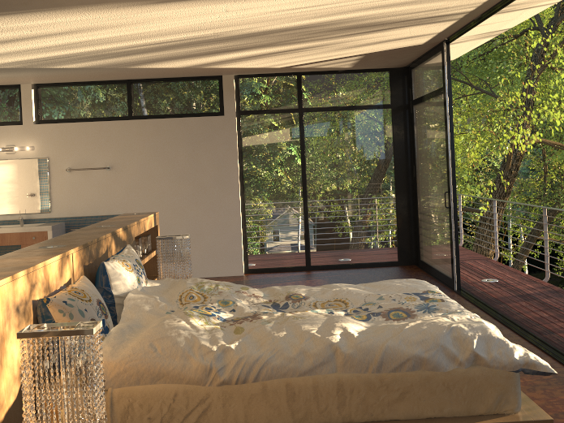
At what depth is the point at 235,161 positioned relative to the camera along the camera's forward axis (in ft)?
28.9

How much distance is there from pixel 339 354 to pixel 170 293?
51.4 inches

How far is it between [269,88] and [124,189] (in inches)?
86.0

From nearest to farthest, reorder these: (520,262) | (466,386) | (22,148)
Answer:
1. (466,386)
2. (22,148)
3. (520,262)

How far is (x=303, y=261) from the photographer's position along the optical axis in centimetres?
903

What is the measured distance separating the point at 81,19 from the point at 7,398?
1.69m

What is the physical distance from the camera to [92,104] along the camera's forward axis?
28.9 ft

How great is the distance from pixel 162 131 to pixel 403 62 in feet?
9.95

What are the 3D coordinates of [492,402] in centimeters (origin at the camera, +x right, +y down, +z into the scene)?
(87, 79, 300)

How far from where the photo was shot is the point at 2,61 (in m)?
3.86

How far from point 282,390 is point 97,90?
6631mm

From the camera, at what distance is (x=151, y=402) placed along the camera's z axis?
298 cm

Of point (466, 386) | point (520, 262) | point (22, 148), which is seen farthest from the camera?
point (520, 262)

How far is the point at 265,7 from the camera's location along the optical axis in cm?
385

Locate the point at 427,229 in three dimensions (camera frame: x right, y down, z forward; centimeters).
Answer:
(168, 20, 827)

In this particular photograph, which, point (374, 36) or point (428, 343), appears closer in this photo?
point (428, 343)

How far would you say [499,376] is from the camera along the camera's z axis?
3.01 meters

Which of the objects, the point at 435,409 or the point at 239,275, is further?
the point at 239,275

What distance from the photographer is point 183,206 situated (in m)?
8.84

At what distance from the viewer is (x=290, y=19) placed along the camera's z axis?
4.33 meters

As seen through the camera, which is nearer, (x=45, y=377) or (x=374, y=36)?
(x=45, y=377)

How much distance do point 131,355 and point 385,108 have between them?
647cm

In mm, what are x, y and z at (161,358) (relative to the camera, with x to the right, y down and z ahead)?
(-505, 611, 3037)
